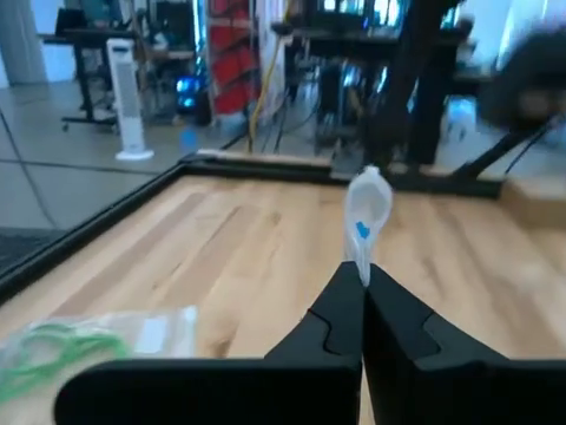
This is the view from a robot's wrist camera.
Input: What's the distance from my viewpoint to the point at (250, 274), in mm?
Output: Depth: 436 millimeters.
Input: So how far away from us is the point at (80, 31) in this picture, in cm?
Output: 379.2 centimeters, roughly.
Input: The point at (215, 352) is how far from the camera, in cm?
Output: 32.6 centimeters or so.
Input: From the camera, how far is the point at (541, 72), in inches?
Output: Around 5.3 inches.
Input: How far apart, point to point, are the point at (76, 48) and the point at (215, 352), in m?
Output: It's about 4.529 meters.
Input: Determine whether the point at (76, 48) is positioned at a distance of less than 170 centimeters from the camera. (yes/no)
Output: No.
